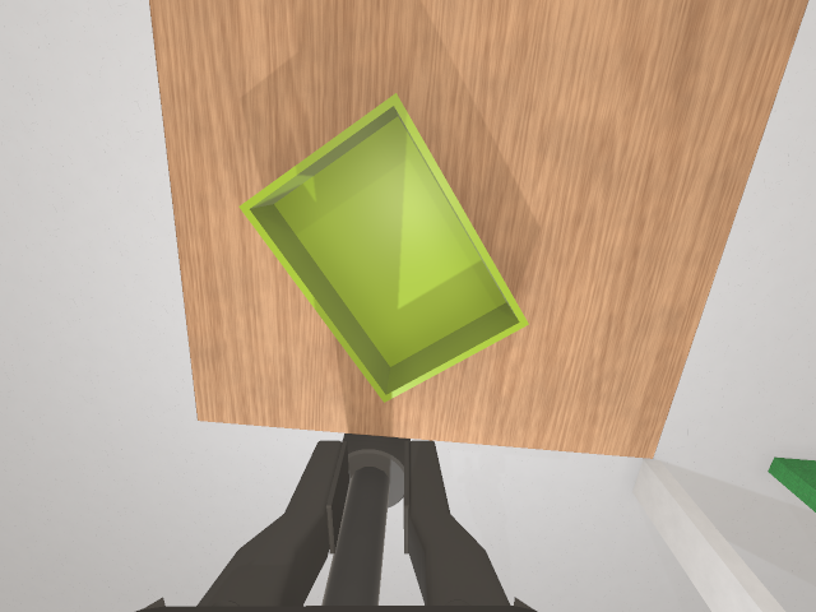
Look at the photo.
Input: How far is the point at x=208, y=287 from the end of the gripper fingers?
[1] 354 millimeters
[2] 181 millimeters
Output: 1
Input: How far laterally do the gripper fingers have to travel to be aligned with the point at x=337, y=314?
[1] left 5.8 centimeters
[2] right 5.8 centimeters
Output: 1
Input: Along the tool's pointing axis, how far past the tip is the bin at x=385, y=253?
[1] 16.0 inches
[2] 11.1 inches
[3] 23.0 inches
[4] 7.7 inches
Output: 2
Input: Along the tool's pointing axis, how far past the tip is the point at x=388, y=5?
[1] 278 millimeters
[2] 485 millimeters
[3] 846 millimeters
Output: 1
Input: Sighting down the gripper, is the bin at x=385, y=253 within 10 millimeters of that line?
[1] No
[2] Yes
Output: 1
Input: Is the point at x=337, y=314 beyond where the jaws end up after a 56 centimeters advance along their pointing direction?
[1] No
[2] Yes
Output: 1
